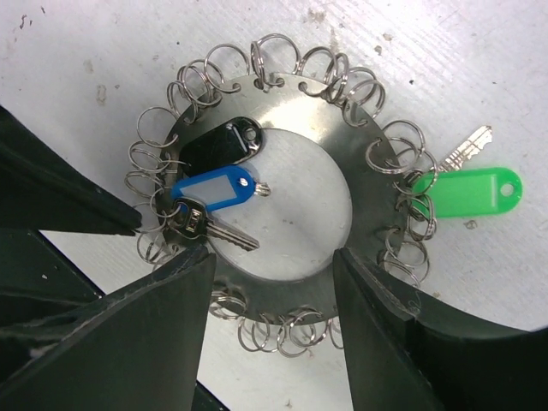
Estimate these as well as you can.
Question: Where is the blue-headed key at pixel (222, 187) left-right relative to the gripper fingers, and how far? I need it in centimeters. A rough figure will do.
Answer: Left by 3 centimetres

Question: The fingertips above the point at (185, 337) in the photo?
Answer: Yes

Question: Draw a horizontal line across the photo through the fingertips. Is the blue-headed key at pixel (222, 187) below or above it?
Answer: Above

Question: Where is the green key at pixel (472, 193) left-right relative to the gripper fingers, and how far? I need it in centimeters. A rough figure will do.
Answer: Right by 9 centimetres

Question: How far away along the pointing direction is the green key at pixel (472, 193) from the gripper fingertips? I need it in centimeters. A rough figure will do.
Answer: 3 centimetres

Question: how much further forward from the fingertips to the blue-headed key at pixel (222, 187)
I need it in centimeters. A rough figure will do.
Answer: 6 centimetres

